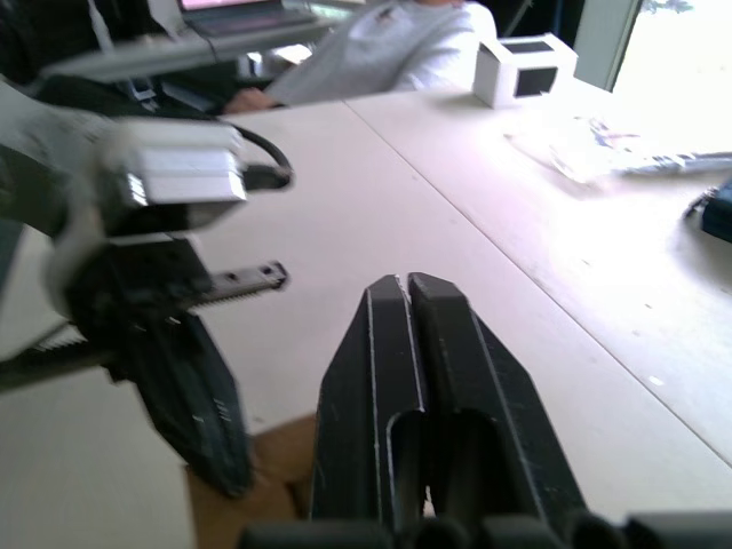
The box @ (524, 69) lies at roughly 61 cm from the camera.
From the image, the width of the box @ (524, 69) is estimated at 9 cm.
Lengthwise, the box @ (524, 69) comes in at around 14 cm.
